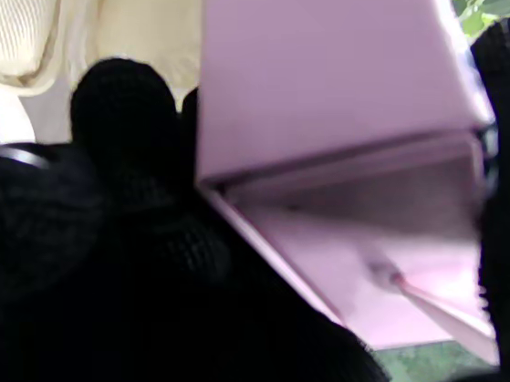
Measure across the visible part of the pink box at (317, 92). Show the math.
Physical span ≈ 3.8 cm
Opposite edges: (201, 94), (482, 91)
Apparent span = √((482 − 201)² + (94 − 91)²) = 281 px
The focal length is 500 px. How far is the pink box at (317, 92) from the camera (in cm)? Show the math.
Depth = focal length × physical span / apparent span = 500 × 3.8 / 281 = 6.8 cm
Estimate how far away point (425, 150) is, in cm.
6.2
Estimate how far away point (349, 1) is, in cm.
7.7
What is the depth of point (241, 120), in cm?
7.2
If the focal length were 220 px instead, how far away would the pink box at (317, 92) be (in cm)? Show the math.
Depth = focal length × physical span / apparent span = 220 × 3.8 / 281 = 3.0 cm
